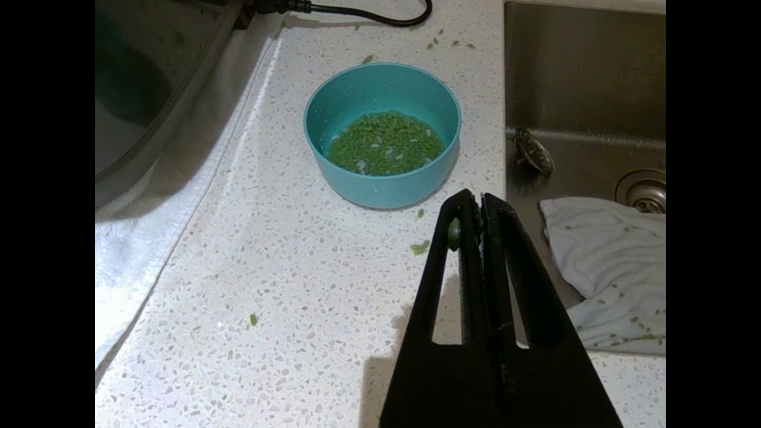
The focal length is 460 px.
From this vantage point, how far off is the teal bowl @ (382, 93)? about 35.0 cm
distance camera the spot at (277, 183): about 34.4 cm
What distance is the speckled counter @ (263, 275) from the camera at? about 30.5 cm
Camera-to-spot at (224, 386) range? about 27.0 cm
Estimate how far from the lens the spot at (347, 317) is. about 28.5 cm
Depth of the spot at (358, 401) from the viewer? about 25.7 cm
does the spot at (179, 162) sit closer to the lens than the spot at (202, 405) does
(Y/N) N
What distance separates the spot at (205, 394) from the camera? about 26.8 cm
